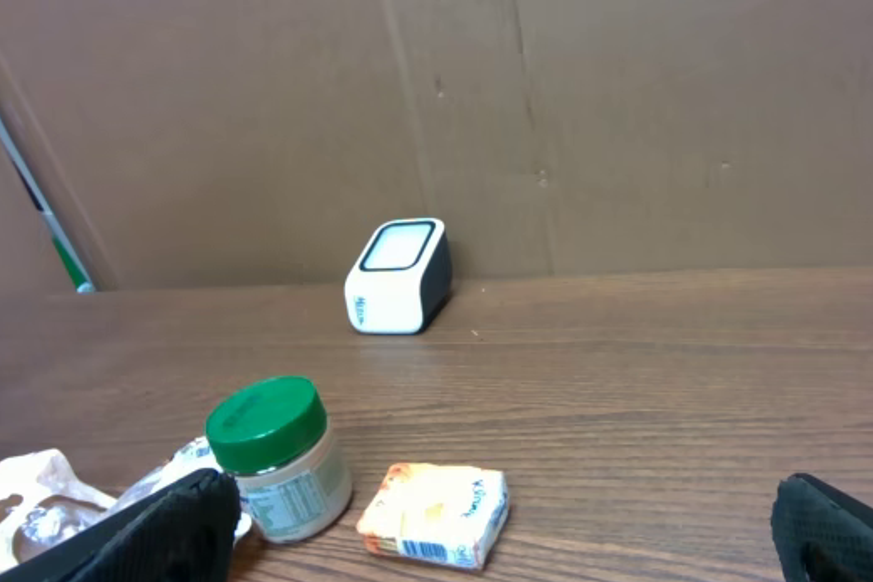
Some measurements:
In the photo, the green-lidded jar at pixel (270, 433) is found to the left of the gripper.
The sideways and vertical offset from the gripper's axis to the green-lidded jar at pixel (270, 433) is 13.9 centimeters to the left and 12.4 centimeters down.
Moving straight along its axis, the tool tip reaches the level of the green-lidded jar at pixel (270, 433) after 17.3 centimeters.
